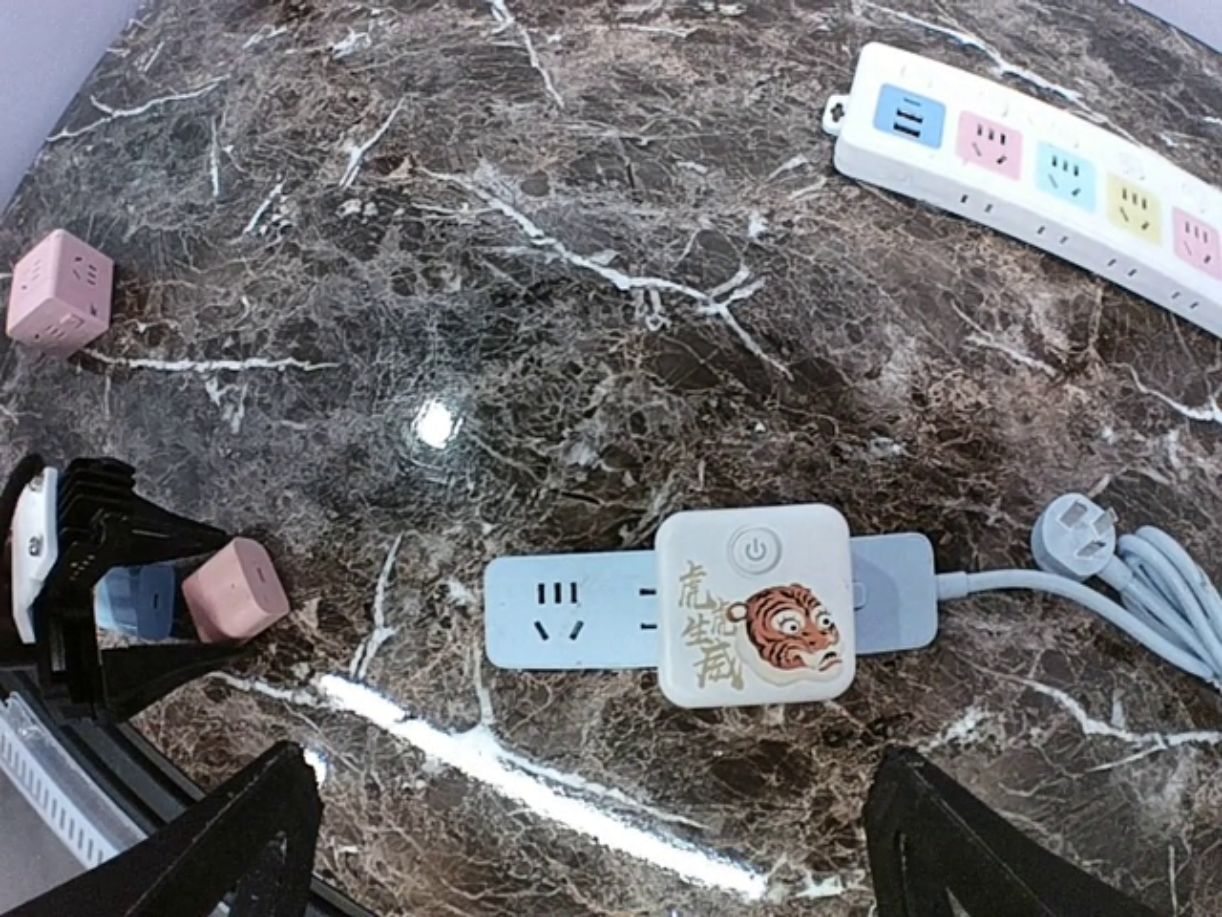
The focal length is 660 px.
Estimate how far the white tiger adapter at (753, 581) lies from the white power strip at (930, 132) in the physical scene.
235 mm.

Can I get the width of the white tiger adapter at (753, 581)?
56 mm.

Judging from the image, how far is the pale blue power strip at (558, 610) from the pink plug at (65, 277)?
386 mm.

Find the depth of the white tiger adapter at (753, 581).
176 mm.

